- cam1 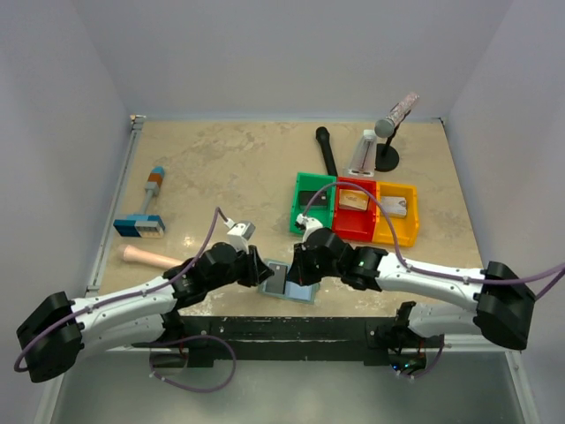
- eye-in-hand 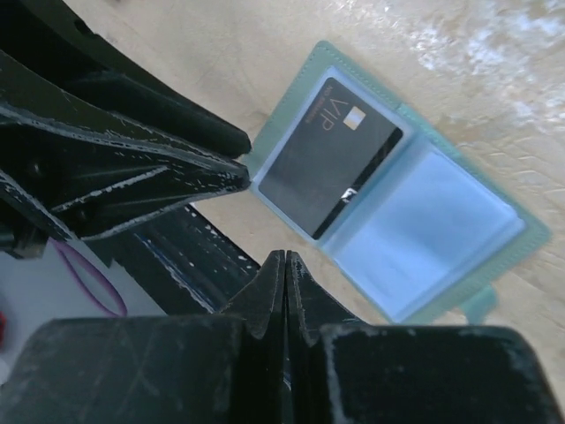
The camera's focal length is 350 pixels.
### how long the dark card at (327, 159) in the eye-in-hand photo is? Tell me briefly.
Roughly 9.0 centimeters at its longest.

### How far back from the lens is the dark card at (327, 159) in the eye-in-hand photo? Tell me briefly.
21.5 centimeters from the camera.

